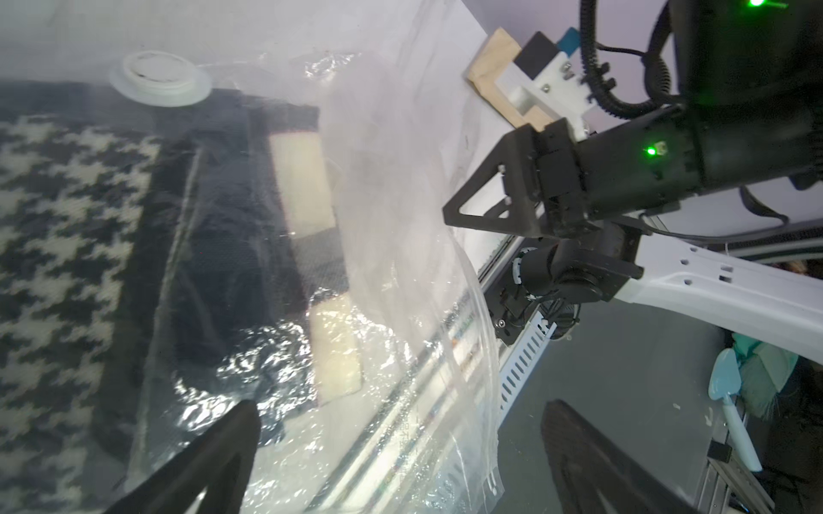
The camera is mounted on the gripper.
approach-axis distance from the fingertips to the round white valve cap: 6.0 inches.
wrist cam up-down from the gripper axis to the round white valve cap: 3.9 inches up.
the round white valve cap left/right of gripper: Left.
